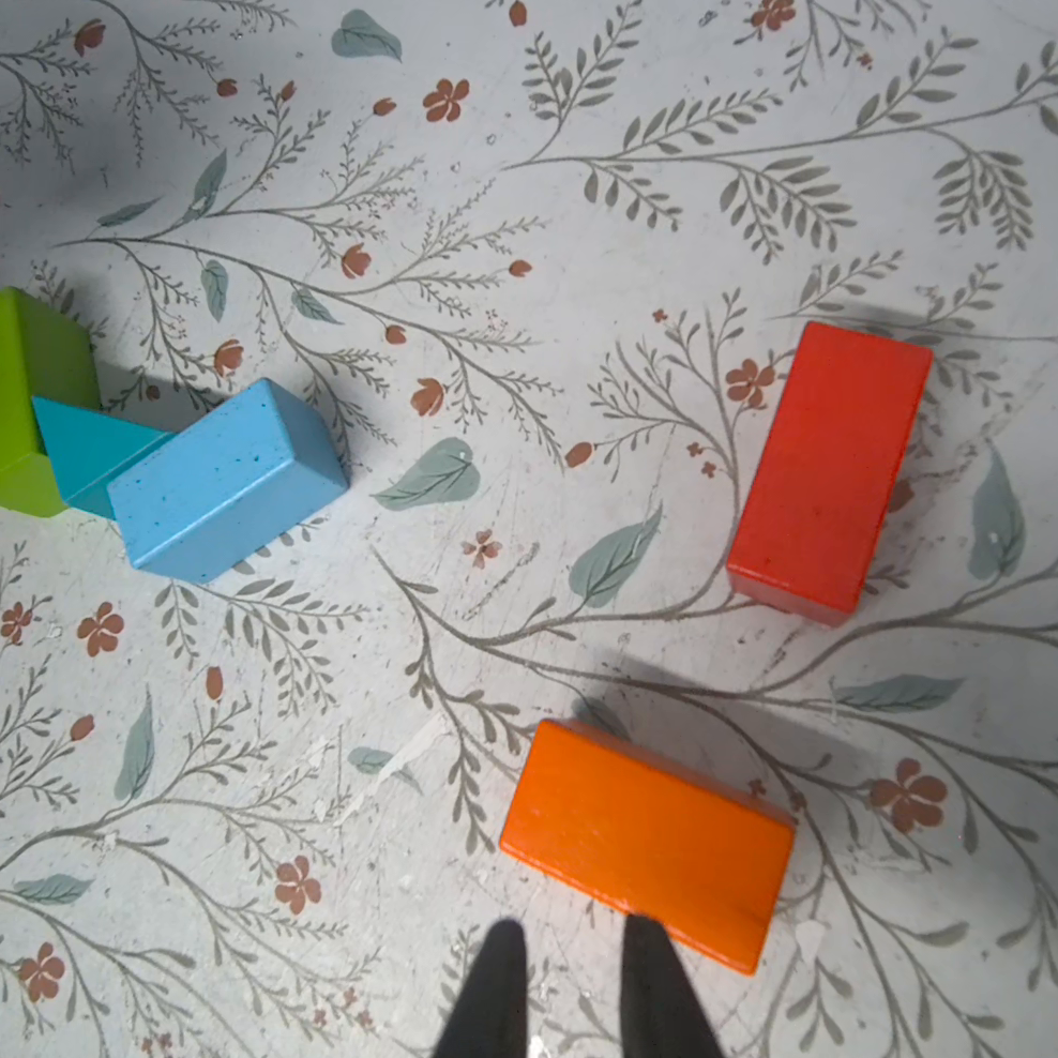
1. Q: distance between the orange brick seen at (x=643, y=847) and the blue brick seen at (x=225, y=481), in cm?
14.4 cm
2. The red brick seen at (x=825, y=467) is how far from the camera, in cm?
16.3 cm
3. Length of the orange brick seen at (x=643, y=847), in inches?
2.3 in
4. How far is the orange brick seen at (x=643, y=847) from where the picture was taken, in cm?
15.6 cm
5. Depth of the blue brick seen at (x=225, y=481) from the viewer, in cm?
20.1 cm
